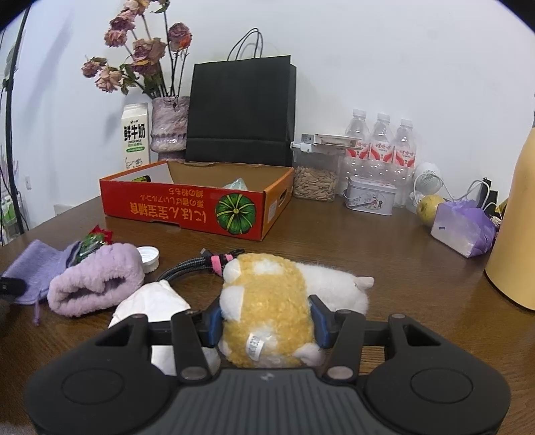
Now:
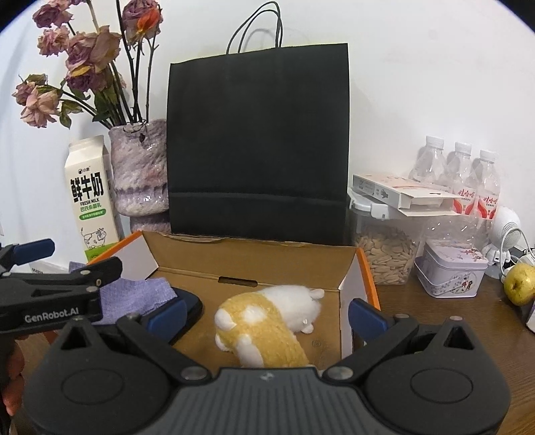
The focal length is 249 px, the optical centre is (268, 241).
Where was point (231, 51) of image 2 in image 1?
[230, 57]
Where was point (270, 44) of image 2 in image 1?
[254, 54]
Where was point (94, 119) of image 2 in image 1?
[143, 92]
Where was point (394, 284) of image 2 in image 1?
[323, 200]
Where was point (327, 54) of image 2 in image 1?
[278, 62]
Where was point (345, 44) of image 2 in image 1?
[289, 56]
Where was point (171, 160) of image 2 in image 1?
[190, 120]
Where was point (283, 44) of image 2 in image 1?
[264, 54]
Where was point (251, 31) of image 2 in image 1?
[245, 44]
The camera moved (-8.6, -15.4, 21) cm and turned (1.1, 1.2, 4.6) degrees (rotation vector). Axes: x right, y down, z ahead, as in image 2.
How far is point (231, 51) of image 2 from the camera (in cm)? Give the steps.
Match in image 1: (230, 57)
Lens distortion: too large to triangulate
Depth ≈ 33.0 cm
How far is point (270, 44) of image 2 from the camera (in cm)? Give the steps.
Match in image 1: (254, 54)
Lens distortion: too large to triangulate
Depth ≈ 31.9 cm
